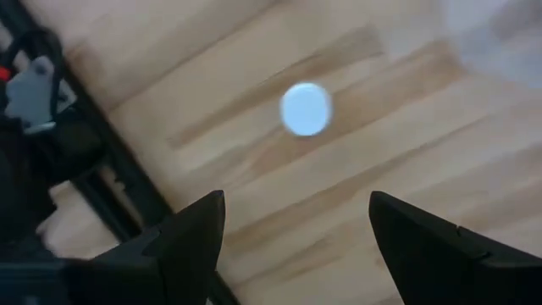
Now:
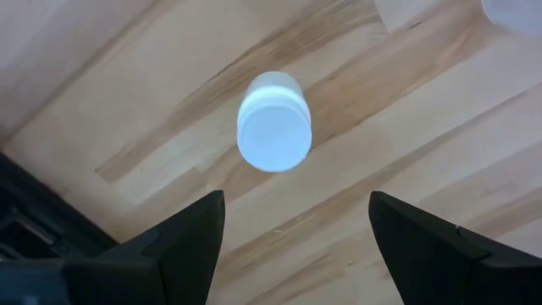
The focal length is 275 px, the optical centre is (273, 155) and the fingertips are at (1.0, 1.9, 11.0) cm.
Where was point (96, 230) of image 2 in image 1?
[153, 189]
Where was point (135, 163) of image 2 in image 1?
[197, 136]
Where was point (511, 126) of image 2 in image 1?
[479, 142]
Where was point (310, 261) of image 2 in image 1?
[314, 241]
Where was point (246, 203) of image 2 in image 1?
[270, 180]
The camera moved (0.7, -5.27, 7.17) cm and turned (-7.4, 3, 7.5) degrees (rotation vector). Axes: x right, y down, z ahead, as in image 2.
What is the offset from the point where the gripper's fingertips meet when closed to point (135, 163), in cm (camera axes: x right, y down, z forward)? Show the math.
In image 1: (197, 136)
Lens distortion: small
With the camera's turn undone = (197, 136) rotated by (7.4, -3, -7.5) degrees = (176, 111)
Disparity in y = 111 - 163 = -52 px
Pixels from centre = 111 - 155 = -44 px
Depth = (focal length × move down - pixels from centre × move ahead) / disparity = (275 × (-5.27) - (-44) × 7.17) / (-52) = (-1449.25 - (-315.48)) / (-52) = -1133.77 / (-52) = 21.8 cm
Right of the camera = (x - centre x) × depth / focal length = (135 - 273) × 21.8 / 275 = -10.9 cm
Down from the camera = (y - centre y) × depth / focal length = (163 - 155) × 21.8 / 275 = 0.6 cm
From the fingertips = (right, down, depth) - fingertips = (-10.9, 0.6, 21.8) - (1.0, 1.9, 11.0) = (-11.9, -1.3, 10.8) cm
Between the fingers? no
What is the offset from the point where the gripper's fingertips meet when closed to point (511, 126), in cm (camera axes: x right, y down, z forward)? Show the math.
In image 1: (479, 142)
Lens distortion: small
With the camera's turn undone = (479, 142) rotated by (7.4, -3, -7.5) degrees = (456, 82)
Disparity in x = 456 - 511 = -55 px
Pixels from centre = 456 - 273 = 183 px
Depth = (focal length × move right - pixels from centre × move ahead) / disparity = (275 × 0.7 - 183 × 7.17) / (-55) = (192.5 - 1312.11) / (-55) = -1119.61 / (-55) = 20.4 cm
Right of the camera ≈ 17.9 cm
Down from the camera ≈ -2.2 cm
From the fingertips = (right, down, depth) - fingertips = (17.9, -2.2, 20.4) - (1.0, 1.9, 11.0) = (16.9, -4.1, 9.4) cm
Between the fingers? no
